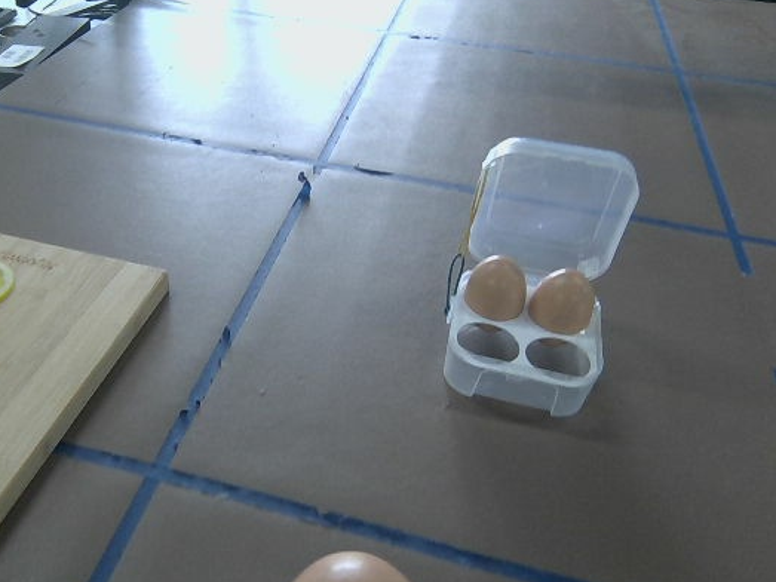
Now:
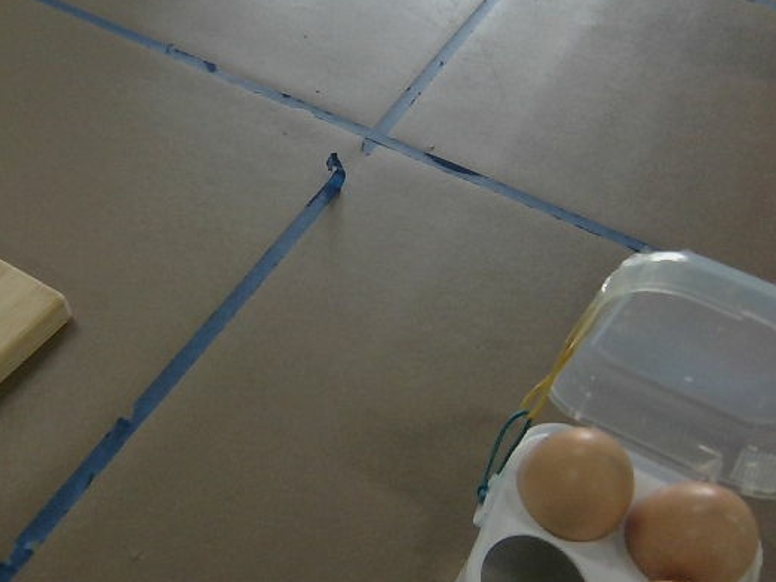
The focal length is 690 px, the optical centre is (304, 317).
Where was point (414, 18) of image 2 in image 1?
[320, 95]
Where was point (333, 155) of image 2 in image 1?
[301, 174]
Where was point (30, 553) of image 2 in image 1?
[199, 402]
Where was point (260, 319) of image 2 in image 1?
[287, 269]
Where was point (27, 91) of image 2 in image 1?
[81, 173]
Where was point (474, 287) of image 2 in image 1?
[409, 231]
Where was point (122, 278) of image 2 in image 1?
[192, 262]
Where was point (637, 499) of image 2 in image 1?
[532, 296]
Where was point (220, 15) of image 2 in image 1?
[192, 112]
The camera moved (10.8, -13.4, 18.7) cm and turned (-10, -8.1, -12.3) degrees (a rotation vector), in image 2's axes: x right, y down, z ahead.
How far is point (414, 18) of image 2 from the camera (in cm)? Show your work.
Match in image 1: (320, 95)
Lens distortion: small
With the camera's turn undone = (320, 95) rotated by (10, 8.1, 12.3) degrees = (489, -32)
Disparity in x = 489 - 414 = 75 px
Pixels from centre = 489 - 304 = 185 px
Depth = (focal length * move right - pixels from centre * move ahead) / disparity = (690 * 10.8 - 185 * 18.7) / 75 = (7452 - 3459.5) / 75 = 3992.5 / 75 = 53.2 cm
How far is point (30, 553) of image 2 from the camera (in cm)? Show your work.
Match in image 1: (199, 402)
Lens distortion: small
With the camera's turn undone = (199, 402) rotated by (10, 8.1, 12.3) degrees = (294, 268)
Disparity in y = 268 - 553 = -285 px
Pixels from centre = 268 - 317 = -49 px
Depth = (focal length * move down - pixels from centre * move ahead) / disparity = (690 * (-13.4) - (-49) * 18.7) / (-285) = (-9246 - (-916.3)) / (-285) = -8329.7 / (-285) = 29.2 cm
